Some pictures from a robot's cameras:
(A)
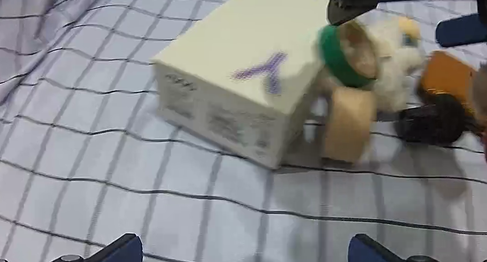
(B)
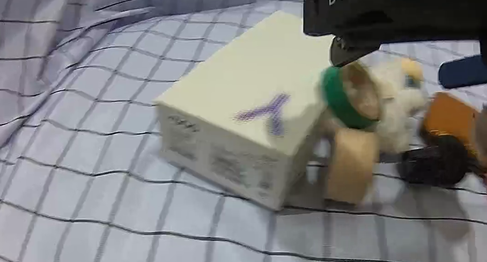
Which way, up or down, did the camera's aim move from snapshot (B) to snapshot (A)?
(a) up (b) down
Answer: b
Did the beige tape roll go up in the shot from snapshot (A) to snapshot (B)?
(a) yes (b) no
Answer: b
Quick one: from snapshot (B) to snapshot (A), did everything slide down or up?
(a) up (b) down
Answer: a
